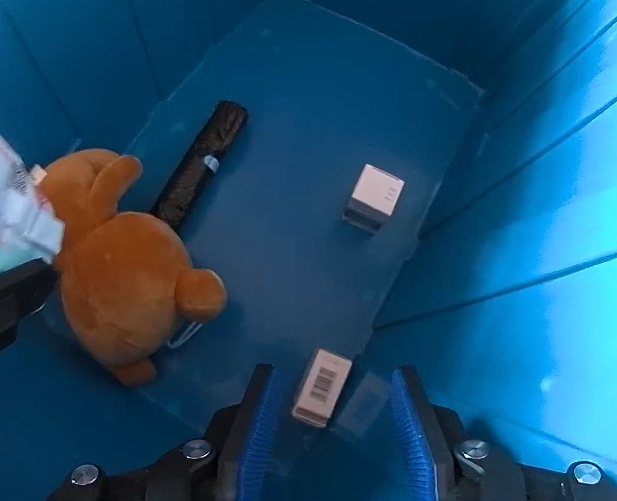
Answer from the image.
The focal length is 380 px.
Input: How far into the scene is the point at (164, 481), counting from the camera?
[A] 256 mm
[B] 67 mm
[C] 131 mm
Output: B
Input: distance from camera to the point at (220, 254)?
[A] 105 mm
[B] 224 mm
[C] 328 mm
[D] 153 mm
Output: C
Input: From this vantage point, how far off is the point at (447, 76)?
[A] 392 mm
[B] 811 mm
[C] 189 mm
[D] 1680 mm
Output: A
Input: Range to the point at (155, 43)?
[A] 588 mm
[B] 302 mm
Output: B
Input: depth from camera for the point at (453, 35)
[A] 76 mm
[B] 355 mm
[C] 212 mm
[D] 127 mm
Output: B
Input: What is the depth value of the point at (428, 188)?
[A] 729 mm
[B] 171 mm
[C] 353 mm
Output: C
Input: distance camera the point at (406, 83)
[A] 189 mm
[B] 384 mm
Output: B
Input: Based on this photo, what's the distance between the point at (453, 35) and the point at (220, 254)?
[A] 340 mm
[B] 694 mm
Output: A
